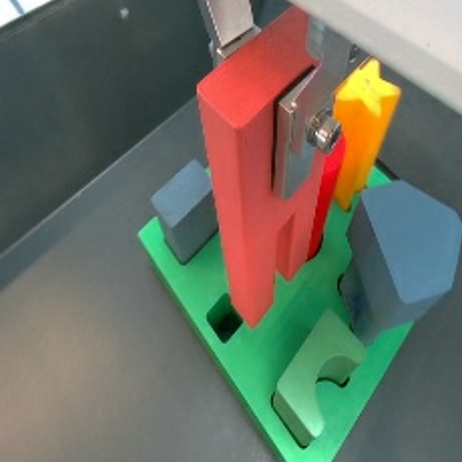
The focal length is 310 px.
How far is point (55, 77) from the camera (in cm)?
33.3
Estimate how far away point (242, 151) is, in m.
0.115
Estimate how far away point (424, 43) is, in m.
0.062
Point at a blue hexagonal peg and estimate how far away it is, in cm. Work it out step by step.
Pixel: (412, 250)
Edge pixels: (353, 254), (452, 279)
Size in the image = sqrt((452 - 353)**2 + (279 - 254)**2) = 102 px
Real size ~ 6.3 cm
Distance from the camera = focal length * real size / size in the image = 310 * 6.3 / 102 = 19.1 cm
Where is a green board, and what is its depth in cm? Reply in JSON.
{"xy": [197, 276], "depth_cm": 29.5}
